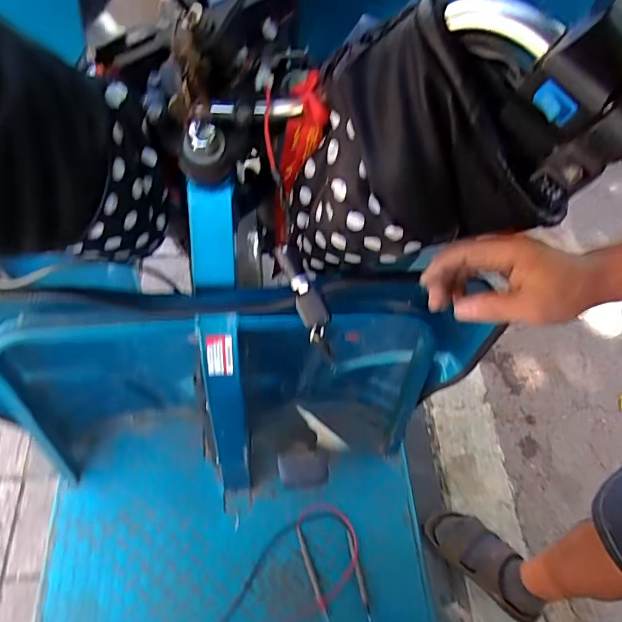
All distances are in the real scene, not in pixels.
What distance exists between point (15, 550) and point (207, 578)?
533mm

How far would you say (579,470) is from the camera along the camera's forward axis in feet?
3.86

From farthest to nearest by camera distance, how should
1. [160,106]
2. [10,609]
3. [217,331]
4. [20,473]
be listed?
[20,473], [10,609], [217,331], [160,106]

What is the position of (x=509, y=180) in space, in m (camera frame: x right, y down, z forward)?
(0.152, -0.100, 0.358)

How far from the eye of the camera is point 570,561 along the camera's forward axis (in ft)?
2.61

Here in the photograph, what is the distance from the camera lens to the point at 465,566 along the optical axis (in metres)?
1.02

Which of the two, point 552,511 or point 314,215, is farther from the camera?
point 552,511

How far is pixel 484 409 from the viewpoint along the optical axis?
124.0 centimetres

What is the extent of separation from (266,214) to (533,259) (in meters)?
0.56

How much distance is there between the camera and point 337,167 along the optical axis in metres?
0.39

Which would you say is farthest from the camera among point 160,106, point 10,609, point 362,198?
point 10,609

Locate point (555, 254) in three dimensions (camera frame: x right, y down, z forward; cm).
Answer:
(20.2, -4.7, 38.7)

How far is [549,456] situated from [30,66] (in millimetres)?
1279

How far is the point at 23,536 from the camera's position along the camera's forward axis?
1021mm

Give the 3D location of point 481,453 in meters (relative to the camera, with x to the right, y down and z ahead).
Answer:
(0.435, 0.365, 1.194)

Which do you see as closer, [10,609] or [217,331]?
[217,331]

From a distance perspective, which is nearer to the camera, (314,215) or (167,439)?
(314,215)

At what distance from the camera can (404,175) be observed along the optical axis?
37.5cm

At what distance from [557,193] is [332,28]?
1.056 feet

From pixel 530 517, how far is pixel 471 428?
0.780 feet

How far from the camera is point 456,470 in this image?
3.858ft

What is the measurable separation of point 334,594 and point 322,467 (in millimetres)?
212

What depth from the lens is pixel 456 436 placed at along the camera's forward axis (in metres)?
1.22
